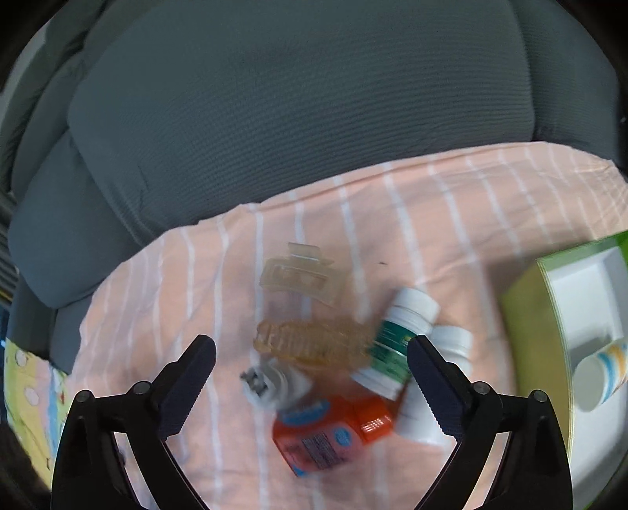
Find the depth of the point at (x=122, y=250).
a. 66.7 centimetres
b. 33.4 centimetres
b
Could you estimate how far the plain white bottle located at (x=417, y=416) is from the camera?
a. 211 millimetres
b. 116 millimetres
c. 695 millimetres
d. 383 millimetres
b
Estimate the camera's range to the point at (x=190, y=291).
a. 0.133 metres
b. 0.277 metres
b
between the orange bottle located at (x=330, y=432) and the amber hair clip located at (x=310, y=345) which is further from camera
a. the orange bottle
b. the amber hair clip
b
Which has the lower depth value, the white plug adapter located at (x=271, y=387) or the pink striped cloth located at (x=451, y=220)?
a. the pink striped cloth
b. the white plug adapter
b
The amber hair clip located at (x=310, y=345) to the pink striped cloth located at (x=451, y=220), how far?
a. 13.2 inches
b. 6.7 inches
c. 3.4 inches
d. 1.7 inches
b
